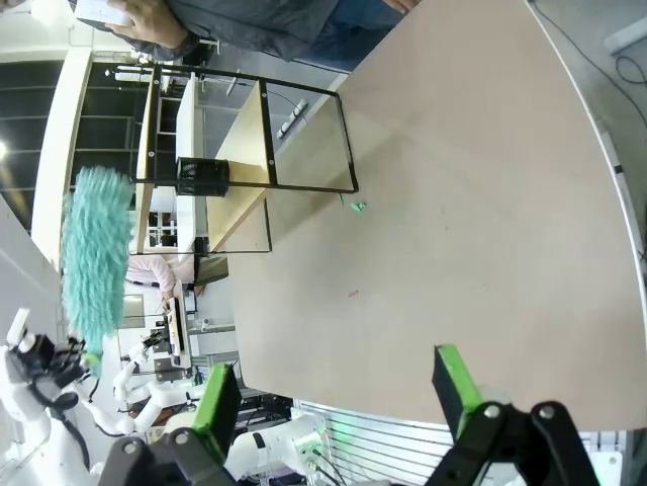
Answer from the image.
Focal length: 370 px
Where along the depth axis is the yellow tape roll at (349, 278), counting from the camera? I can't find the yellow tape roll in this picture.
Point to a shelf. (244, 151)
